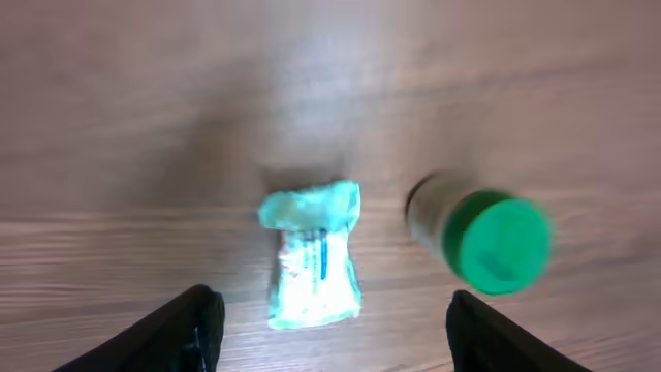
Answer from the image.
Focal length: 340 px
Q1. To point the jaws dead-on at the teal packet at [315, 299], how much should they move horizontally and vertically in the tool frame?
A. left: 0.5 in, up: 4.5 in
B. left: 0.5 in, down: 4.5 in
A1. B.

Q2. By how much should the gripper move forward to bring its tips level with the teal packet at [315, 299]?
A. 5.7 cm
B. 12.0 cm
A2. B.

